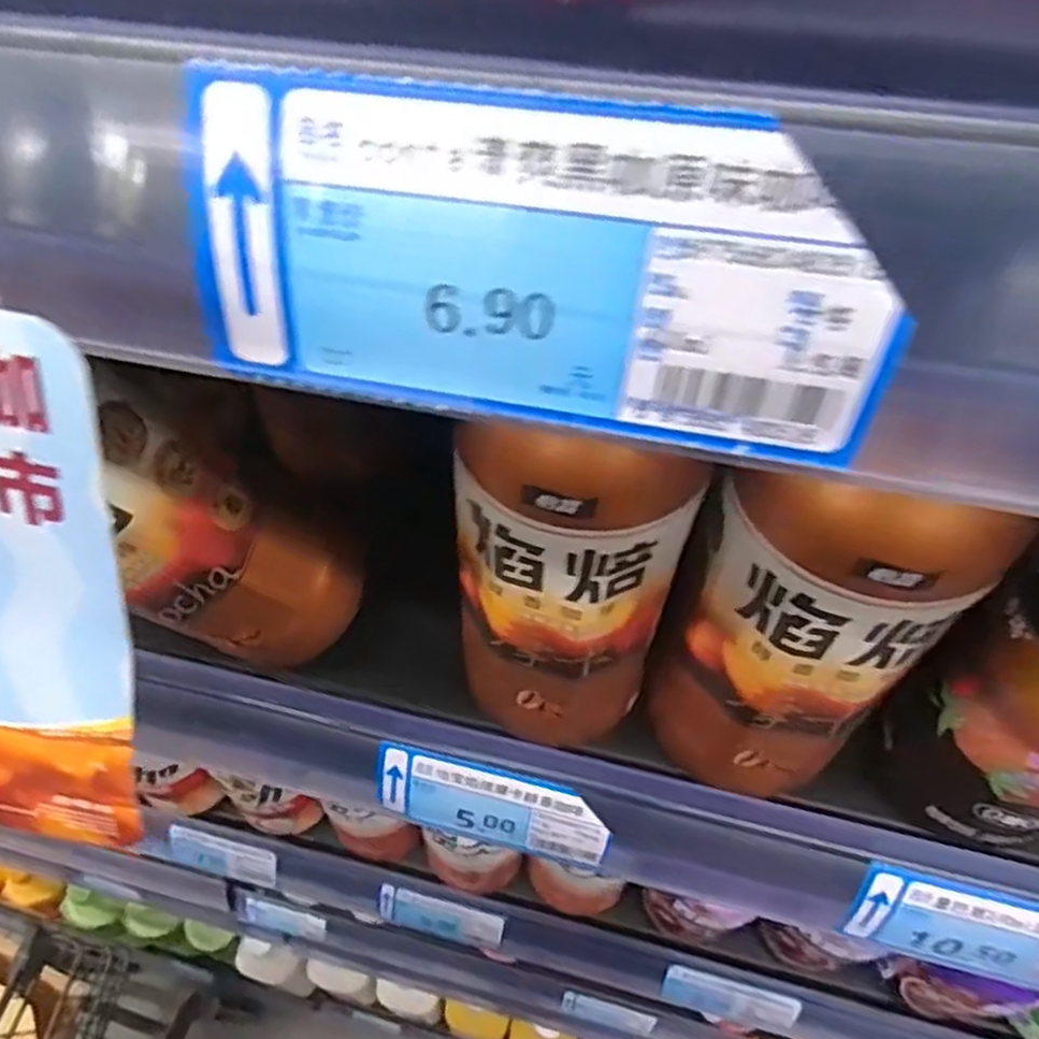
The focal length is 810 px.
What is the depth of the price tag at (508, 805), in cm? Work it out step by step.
Opposite edges: (377, 777), (610, 837)
Physical span ≈ 8.5 cm
Span in the image = √((610 − 377)² + (837 − 777)²) = 241 px
Distance = focal length × physical span ÷ span in the image = 810 × 8.5 ÷ 241 = 28.6 cm
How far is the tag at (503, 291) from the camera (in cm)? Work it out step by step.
Opposite edges: (193, 204), (907, 313)
Physical span ≈ 8.7 cm
Span in the image = √((907 − 193)² + (313 − 204)²) = 722 px
Distance = focal length × physical span ÷ span in the image = 810 × 8.7 ÷ 722 = 9.8 cm
